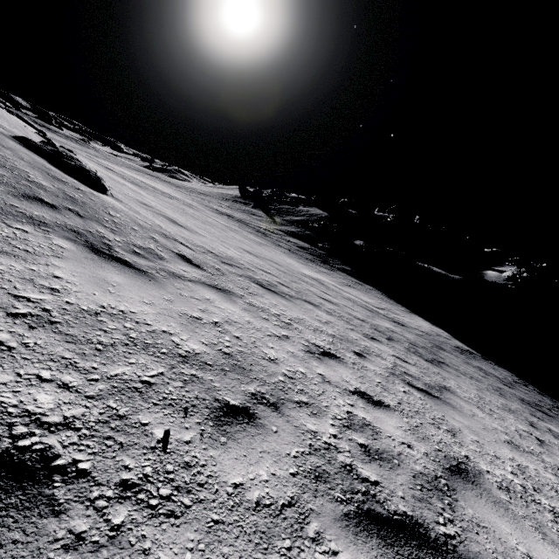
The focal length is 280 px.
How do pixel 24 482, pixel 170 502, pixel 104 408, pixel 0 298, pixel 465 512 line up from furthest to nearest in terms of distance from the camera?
pixel 465 512, pixel 0 298, pixel 104 408, pixel 170 502, pixel 24 482

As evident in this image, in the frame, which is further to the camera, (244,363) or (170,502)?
(244,363)

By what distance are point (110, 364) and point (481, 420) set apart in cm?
669

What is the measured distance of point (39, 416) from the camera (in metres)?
1.37

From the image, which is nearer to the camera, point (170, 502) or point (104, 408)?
point (170, 502)

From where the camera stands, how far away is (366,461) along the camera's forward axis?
240 cm

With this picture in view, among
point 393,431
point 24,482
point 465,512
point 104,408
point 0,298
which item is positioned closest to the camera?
point 24,482

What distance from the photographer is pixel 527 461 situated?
4535 millimetres

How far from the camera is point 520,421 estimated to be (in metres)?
7.28

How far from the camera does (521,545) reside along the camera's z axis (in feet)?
7.78

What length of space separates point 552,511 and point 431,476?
201 centimetres

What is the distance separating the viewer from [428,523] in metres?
2.06

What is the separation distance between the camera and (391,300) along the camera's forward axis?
22594 millimetres

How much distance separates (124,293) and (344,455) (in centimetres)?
263

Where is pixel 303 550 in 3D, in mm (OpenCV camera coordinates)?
(122, 1383, 1425)

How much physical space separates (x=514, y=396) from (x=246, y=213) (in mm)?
32560

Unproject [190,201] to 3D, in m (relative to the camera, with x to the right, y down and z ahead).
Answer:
(-8.71, -7.68, 27.47)

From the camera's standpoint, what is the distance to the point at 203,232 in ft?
36.8

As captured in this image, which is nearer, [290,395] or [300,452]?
[300,452]

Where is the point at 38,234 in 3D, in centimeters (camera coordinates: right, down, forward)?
(-280, -52, 325)

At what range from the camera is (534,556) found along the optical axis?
7.59ft

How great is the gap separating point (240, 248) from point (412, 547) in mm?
11659

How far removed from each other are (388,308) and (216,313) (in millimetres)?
17404
